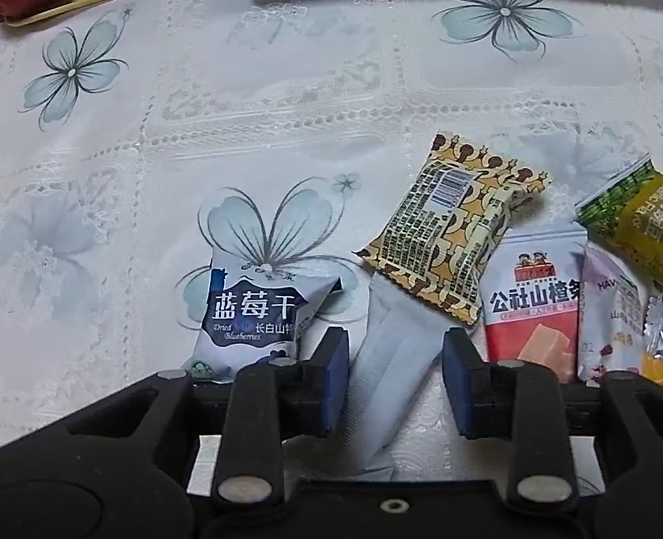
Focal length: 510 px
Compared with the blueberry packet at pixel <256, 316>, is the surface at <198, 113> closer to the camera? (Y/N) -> N
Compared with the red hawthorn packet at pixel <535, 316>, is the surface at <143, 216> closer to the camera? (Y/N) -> N
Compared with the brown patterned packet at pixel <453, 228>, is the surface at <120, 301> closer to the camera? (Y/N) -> N
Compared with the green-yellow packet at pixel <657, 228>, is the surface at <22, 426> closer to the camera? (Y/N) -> N
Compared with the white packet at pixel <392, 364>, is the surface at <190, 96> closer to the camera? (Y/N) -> N
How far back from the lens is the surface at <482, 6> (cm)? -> 23.6
